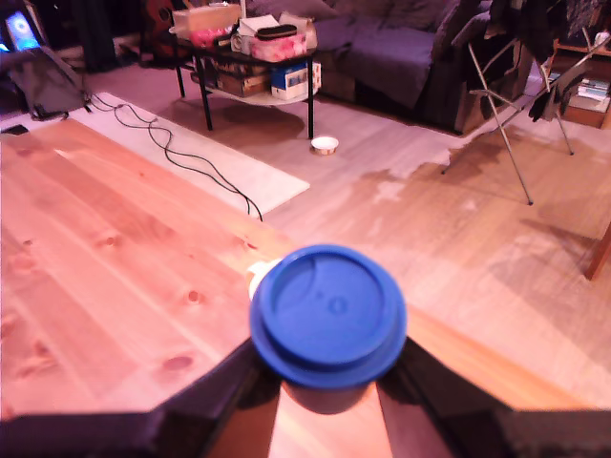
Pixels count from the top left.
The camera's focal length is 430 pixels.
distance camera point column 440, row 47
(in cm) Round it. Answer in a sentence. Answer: The estimated depth of point column 440, row 47 from the camera is 228 cm.
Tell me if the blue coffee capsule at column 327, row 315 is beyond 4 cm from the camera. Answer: yep
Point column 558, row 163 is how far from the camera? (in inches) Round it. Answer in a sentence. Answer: Point column 558, row 163 is at a depth of 84 in.
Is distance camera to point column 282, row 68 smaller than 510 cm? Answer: yep
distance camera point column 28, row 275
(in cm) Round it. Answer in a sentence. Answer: The range from the camera to point column 28, row 275 is 49 cm.
